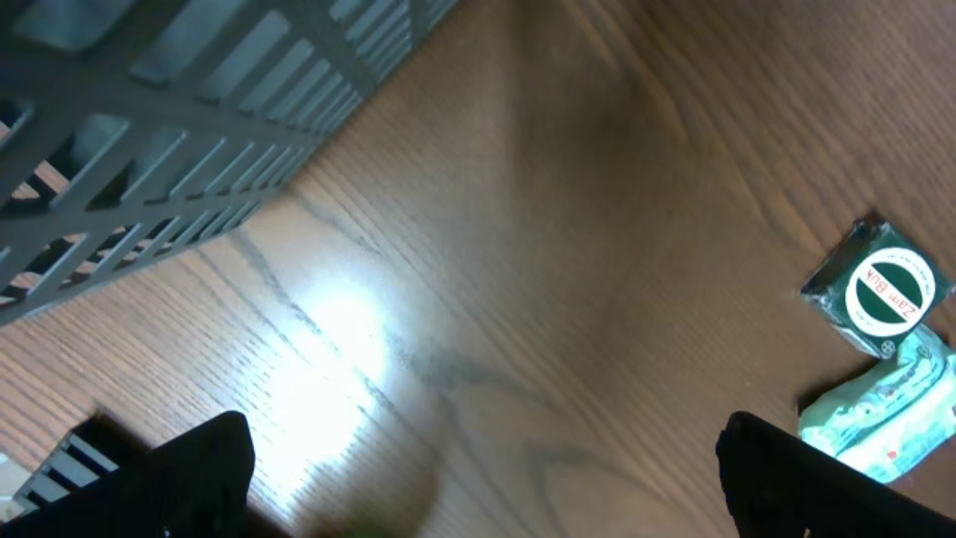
How far does the hand need to go straight ahead to be even with the green packet at pixel [877, 284]? No need to be exact. Say it as you would aloud. Answer: one hundred ninety-three millimetres
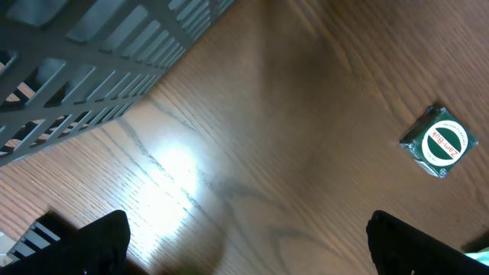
How far does the hand need to go straight ahead to be even with the green packet at pixel [437, 141]? No need to be exact. Say it as you would aloud. Answer: one hundred ninety-nine millimetres
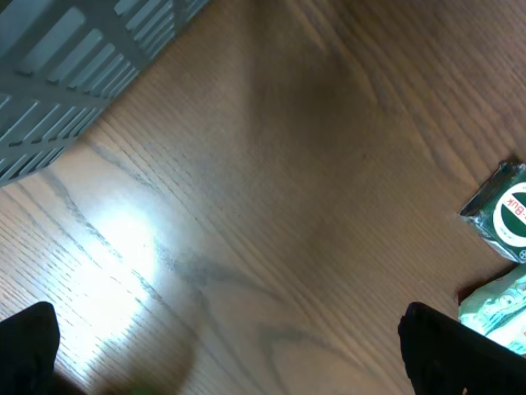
How far does the hand need to go straight ahead to be even with the green packet at pixel [514, 210]? No need to be exact. Say it as you would aloud. Answer: one hundred ninety-three millimetres
